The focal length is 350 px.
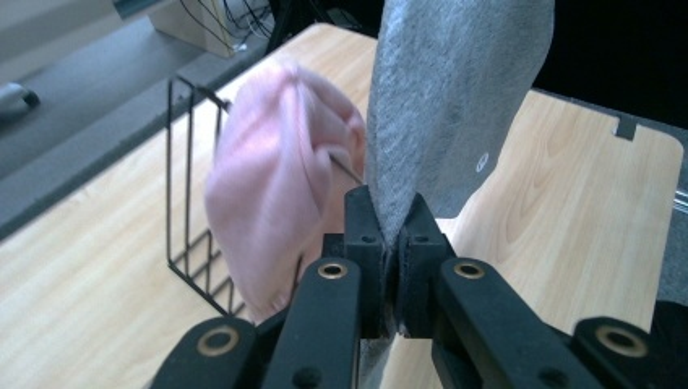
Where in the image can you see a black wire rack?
(192, 201)

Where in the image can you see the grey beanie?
(455, 98)

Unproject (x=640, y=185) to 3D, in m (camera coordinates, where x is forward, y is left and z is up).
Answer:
(0.402, -0.340, 0.011)

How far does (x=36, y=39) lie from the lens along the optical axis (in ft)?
3.490

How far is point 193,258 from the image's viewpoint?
1.221 feet

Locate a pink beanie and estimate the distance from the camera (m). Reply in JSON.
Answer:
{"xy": [276, 187], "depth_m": 0.192}

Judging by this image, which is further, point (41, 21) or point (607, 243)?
point (41, 21)

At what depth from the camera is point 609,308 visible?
321 millimetres

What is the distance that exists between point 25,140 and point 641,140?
1.861 metres

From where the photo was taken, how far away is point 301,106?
0.616ft

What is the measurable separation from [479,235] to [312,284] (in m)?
0.337

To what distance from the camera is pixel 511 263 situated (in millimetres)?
352

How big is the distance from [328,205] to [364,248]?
4.84 inches

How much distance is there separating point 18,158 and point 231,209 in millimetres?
1586

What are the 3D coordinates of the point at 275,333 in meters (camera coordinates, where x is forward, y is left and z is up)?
(0.069, 0.014, -0.027)

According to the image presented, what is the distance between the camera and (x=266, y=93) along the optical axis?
0.629ft

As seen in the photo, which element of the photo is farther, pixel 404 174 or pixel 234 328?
pixel 404 174

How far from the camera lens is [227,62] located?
1631mm

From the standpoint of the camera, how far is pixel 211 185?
0.202 meters

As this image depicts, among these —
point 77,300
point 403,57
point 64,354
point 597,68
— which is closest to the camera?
point 403,57
